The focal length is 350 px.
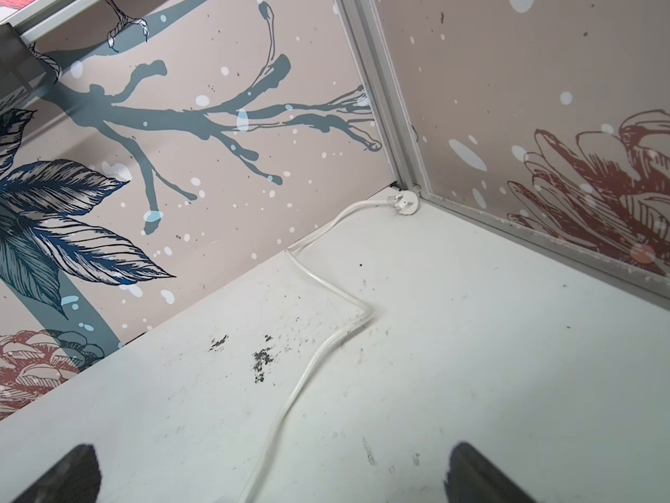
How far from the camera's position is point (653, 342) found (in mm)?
263

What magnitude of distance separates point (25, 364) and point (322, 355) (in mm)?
546

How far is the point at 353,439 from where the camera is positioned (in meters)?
0.275

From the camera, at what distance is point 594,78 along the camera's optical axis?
11.76 inches

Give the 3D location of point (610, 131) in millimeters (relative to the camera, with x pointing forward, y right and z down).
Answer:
(312, 204, -85)

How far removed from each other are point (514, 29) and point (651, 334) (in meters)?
0.239

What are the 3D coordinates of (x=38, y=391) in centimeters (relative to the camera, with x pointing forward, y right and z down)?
(53.5, -52.2, 23.2)

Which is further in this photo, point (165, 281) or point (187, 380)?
point (165, 281)

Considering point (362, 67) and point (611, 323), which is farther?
point (362, 67)

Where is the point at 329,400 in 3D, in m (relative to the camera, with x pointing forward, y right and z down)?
(0.311, -0.007, 0.122)

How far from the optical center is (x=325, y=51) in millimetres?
540

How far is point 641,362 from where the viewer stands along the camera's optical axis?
0.839ft

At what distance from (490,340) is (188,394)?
31.4 centimetres

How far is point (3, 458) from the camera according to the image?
1.371ft

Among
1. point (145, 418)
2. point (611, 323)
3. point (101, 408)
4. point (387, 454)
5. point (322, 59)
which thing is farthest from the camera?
point (322, 59)

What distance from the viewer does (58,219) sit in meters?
0.480

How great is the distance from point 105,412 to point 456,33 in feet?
1.912

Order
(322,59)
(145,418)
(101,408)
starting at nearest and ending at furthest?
(145,418) < (101,408) < (322,59)

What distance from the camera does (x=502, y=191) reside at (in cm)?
47.1

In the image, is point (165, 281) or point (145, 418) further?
point (165, 281)

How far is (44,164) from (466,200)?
2.030ft

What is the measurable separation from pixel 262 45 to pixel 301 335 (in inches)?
15.47

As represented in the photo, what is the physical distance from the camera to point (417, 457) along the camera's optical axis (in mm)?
250
